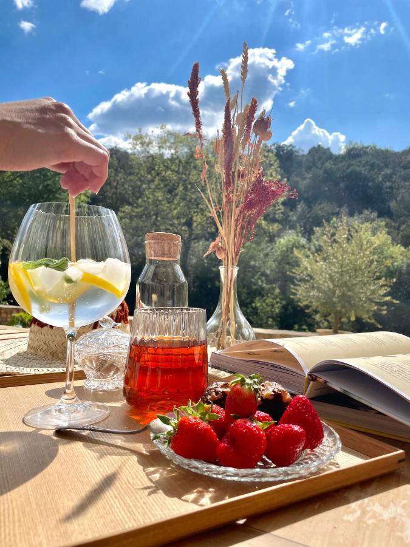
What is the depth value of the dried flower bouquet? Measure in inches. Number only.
42

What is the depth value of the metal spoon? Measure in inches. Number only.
23

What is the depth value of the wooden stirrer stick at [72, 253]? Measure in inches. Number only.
27

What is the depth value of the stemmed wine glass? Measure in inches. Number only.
26

